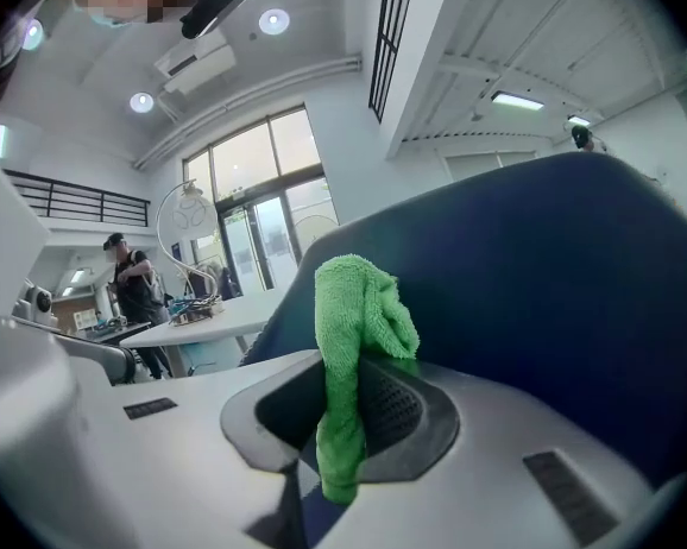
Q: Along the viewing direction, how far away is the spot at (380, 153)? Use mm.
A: ~2944 mm
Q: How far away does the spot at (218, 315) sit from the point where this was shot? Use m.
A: ~0.377 m
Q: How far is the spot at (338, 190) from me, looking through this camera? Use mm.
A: ~3101 mm
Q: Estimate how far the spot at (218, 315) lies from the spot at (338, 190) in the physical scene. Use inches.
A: ~125.4 in
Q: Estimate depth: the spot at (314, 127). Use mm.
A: ~2973 mm
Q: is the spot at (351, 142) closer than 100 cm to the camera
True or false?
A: False
